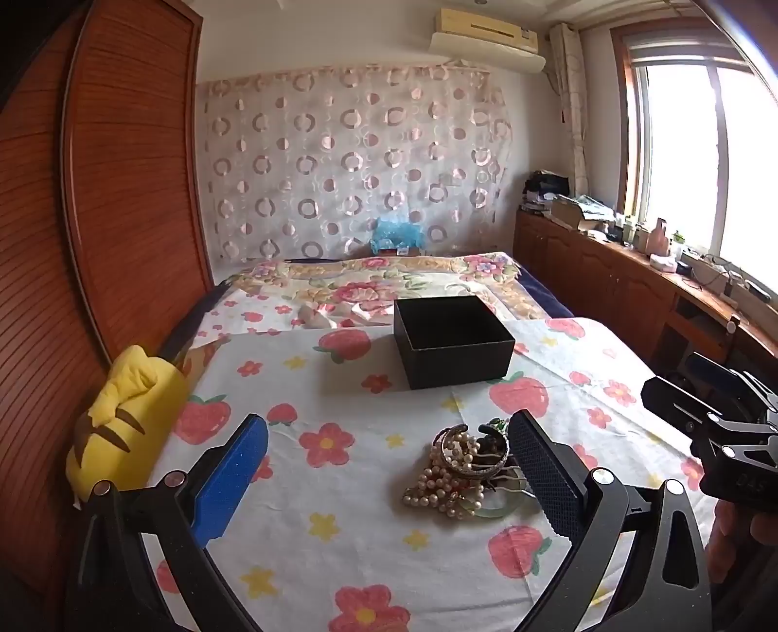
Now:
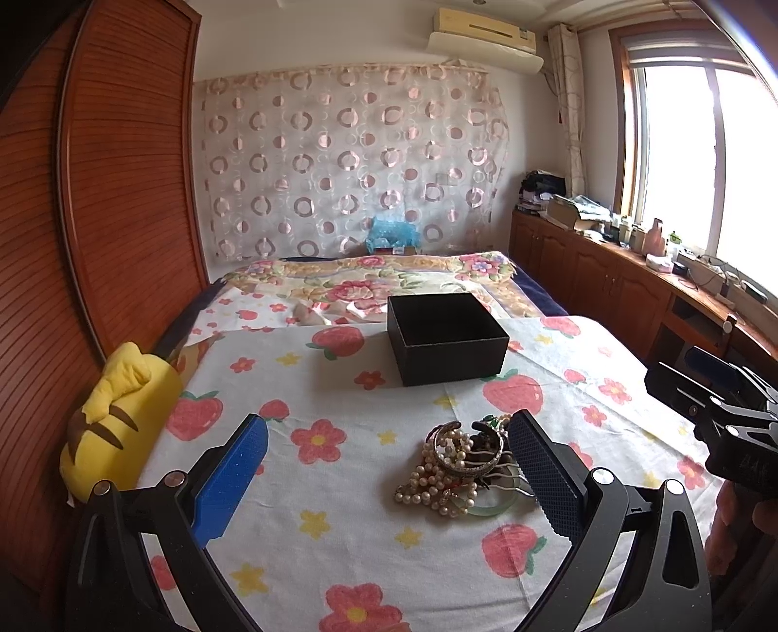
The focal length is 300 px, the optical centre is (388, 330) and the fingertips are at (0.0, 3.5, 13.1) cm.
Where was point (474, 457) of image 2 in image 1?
[481, 460]
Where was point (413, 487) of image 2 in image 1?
[421, 489]
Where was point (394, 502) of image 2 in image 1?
[402, 505]
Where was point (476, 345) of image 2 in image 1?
[482, 348]
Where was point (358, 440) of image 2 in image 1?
[366, 443]
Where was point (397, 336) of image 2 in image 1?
[404, 339]
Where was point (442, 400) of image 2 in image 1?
[449, 403]
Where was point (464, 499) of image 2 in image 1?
[471, 501]
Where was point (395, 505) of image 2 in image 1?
[403, 507]
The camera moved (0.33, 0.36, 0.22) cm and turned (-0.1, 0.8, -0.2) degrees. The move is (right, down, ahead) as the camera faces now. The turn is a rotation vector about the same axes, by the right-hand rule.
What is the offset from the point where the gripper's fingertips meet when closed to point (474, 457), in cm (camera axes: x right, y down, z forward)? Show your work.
In image 1: (481, 460)
Lens distortion: too large to triangulate
Estimated depth ≈ 24.1 cm
Right of the camera ≈ 7.6 cm
Down from the camera ≈ 11.2 cm
Offset = (right, down, depth) - fingertips = (7.6, 11.2, 24.1) - (0.0, 3.5, 13.1) = (7.6, 7.7, 11.0) cm
Between the fingers? no
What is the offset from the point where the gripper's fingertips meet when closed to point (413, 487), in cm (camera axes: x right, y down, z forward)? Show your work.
In image 1: (421, 489)
Lens distortion: too large to triangulate
Estimated depth ≈ 22.1 cm
Right of the camera ≈ 2.1 cm
Down from the camera ≈ 12.9 cm
Offset = (right, down, depth) - fingertips = (2.1, 12.9, 22.1) - (0.0, 3.5, 13.1) = (2.1, 9.4, 9.0) cm
Between the fingers? no
